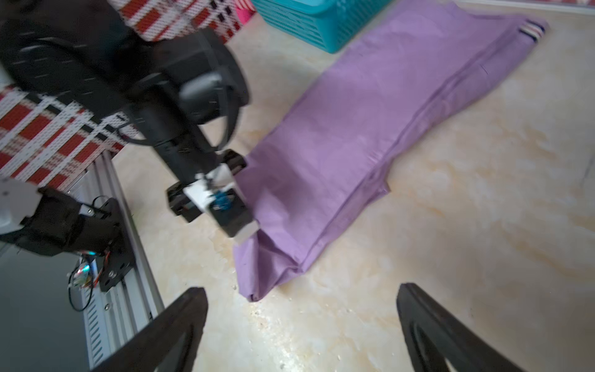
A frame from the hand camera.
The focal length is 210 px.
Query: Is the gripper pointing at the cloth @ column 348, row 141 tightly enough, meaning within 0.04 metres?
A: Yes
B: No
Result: B
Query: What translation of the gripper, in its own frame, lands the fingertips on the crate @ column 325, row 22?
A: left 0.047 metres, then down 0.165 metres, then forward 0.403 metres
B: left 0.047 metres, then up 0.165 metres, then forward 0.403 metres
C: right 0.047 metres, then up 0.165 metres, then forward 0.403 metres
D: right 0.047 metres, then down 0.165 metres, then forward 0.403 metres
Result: C
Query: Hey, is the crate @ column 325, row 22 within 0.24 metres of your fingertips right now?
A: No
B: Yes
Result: A
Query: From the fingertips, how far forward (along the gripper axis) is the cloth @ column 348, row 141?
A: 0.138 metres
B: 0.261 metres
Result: B
